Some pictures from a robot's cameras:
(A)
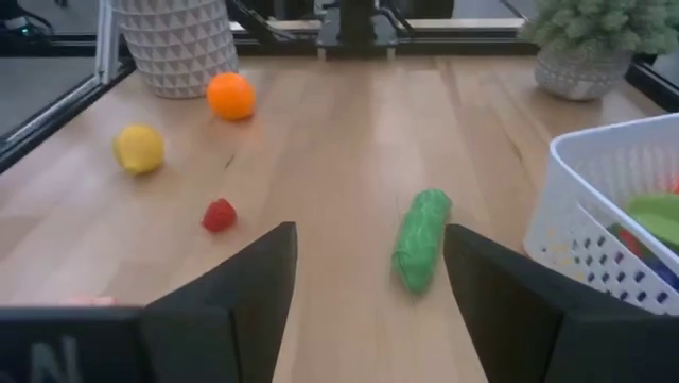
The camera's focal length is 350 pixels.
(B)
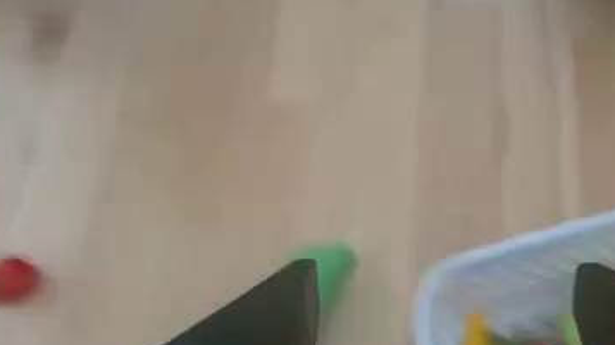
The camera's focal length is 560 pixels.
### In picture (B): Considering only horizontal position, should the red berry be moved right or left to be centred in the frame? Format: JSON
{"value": "right"}

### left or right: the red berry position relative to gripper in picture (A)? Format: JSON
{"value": "left"}

